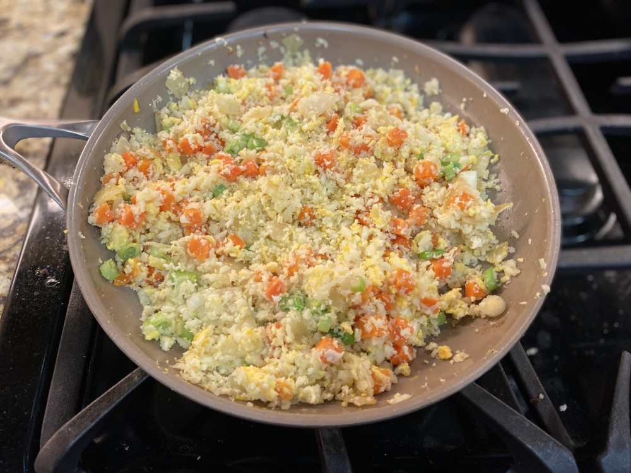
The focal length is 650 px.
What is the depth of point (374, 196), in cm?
42.8
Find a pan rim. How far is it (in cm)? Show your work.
Pixel: (298, 415)
Edge pixels: (70, 248), (559, 233)
Span in pixels = √((559 − 70)² + (248 − 233)²) = 489 px
Actual span ≈ 27.4 cm
Distance from the camera = focal length × actual span ÷ span in pixels = 650 × 27.4 ÷ 489 = 36.4 cm
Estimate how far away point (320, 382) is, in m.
0.371
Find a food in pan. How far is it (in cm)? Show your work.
Pixel: (303, 231)
Edge pixels: (89, 218), (512, 250)
Span in pixels = √((512 − 89)² + (250 − 218)²) = 424 px
Actual span ≈ 27.0 cm
Distance from the camera = focal length × actual span ÷ span in pixels = 650 × 27.0 ÷ 424 = 41.4 cm
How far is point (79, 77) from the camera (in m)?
0.537
